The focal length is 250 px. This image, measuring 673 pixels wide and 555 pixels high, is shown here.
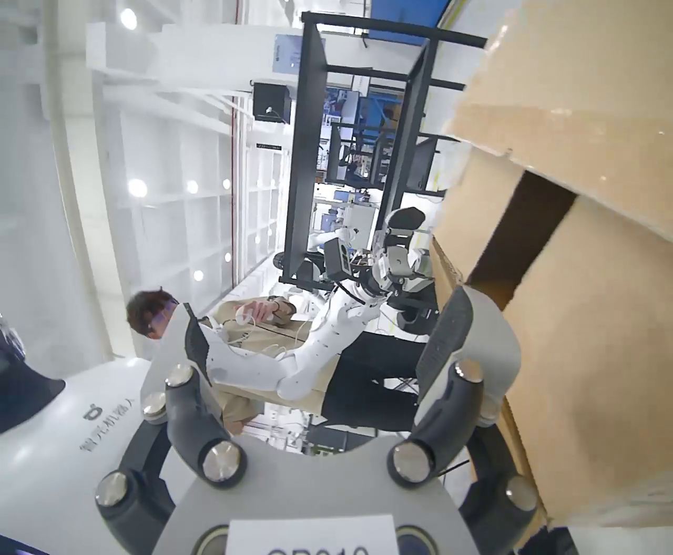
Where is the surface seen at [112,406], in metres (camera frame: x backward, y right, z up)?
(-0.327, -0.280, -0.162)

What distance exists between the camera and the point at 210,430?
67 millimetres

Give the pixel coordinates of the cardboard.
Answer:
(588, 326)

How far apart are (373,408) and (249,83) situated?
13.541ft

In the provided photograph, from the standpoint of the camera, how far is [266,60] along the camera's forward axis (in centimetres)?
313.8

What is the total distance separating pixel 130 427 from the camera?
1.024ft

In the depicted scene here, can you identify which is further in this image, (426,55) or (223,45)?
(223,45)

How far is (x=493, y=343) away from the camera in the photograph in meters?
0.080

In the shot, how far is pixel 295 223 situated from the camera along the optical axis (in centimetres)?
84.9

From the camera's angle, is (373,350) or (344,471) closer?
(344,471)

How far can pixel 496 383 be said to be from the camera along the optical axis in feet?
0.261

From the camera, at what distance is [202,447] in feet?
0.208

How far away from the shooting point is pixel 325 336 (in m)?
0.615

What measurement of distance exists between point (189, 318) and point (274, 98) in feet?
13.520

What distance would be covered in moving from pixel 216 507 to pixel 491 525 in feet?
0.227

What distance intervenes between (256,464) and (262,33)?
171.89 inches

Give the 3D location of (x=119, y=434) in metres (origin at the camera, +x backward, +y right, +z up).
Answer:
(-0.302, -0.251, -0.185)

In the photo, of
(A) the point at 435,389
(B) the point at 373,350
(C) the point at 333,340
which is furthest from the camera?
(B) the point at 373,350
